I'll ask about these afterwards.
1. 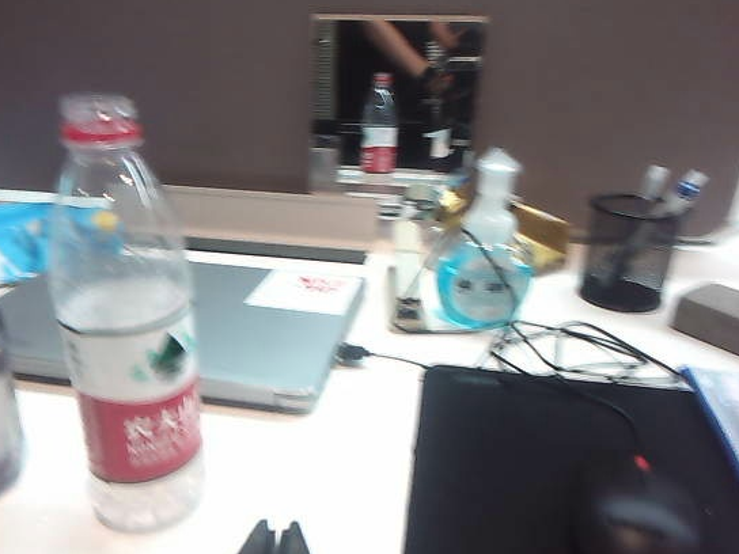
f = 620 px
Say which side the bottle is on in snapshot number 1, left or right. left
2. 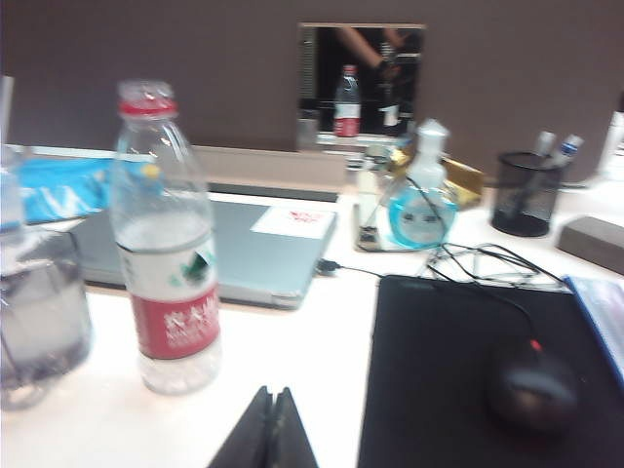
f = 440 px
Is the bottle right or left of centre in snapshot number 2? left
